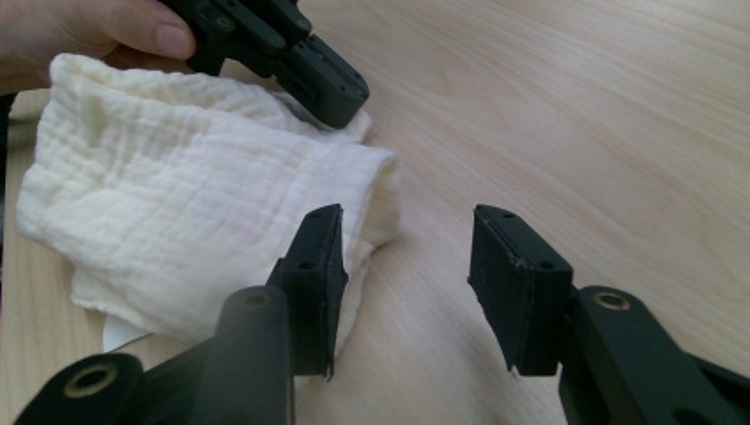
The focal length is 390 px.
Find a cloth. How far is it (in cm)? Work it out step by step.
Pixel: (177, 177)
Edges: (31, 168), (374, 249)
Apparent size = √((374 - 31)² + (249 - 168)²) = 352 px
True size ≈ 12.7 cm
Depth = focal length × true size / apparent size = 390 × 12.7 / 352 = 14.1 cm
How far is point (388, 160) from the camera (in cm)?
12.8
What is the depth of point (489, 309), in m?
0.090
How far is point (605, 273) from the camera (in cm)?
13.3
